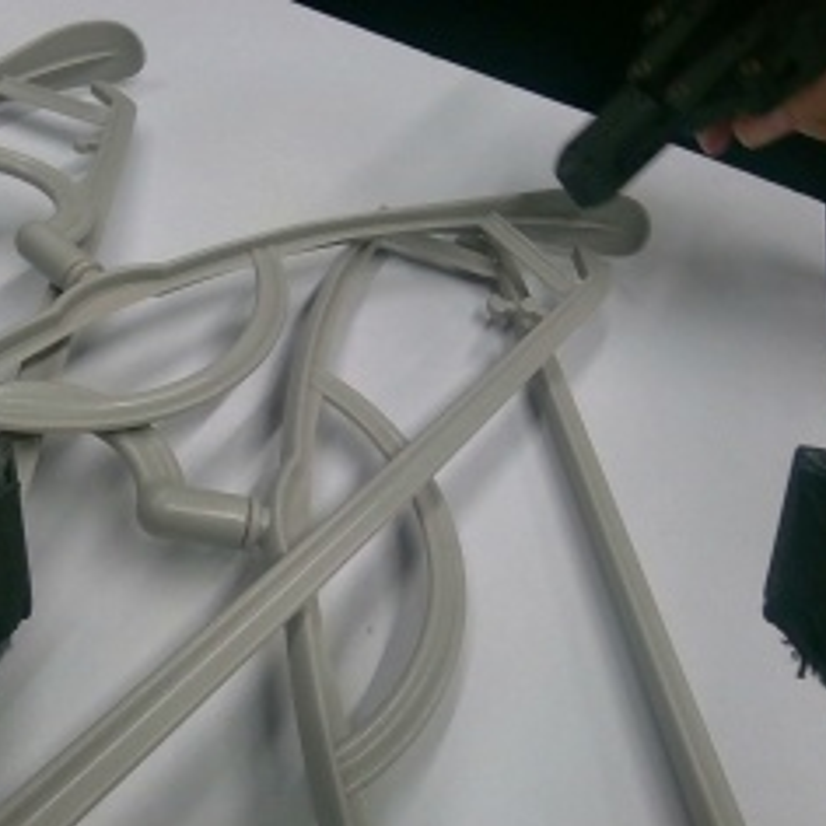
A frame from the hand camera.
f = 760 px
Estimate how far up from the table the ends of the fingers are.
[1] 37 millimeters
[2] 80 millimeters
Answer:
[2]
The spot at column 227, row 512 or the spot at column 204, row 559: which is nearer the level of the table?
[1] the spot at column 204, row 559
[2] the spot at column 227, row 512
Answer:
[1]
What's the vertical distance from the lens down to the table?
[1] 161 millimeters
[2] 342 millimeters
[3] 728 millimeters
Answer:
[1]
